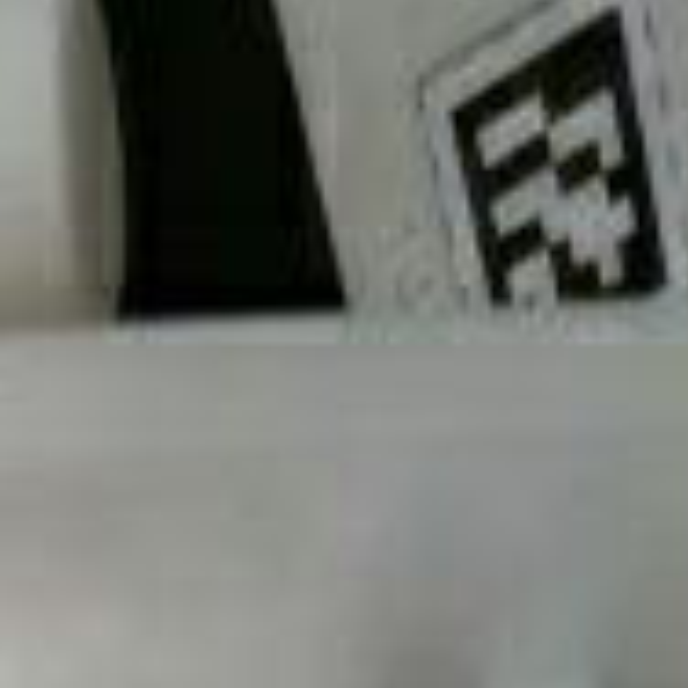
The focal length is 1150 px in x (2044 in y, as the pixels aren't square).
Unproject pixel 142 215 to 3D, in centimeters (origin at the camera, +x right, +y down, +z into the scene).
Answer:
(-2.4, -0.9, 14.2)

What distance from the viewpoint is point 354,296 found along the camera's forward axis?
0.430 ft

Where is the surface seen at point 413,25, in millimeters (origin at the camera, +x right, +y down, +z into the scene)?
(8, -20, 125)

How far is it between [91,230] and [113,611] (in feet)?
0.126

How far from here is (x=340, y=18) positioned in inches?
4.94

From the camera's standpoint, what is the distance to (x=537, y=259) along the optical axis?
13.0cm

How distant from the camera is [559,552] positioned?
7.1 centimetres

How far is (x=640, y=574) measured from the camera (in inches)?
2.78

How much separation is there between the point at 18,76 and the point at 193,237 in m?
0.042

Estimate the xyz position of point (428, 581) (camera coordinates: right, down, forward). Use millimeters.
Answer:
(5, 8, 72)

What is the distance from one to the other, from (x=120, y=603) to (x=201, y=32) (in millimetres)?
71

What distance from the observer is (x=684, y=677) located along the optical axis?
7.2 cm

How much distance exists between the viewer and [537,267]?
0.426ft

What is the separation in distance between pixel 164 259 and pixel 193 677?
7.3cm

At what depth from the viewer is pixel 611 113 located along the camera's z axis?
126 mm

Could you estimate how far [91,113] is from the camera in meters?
0.109
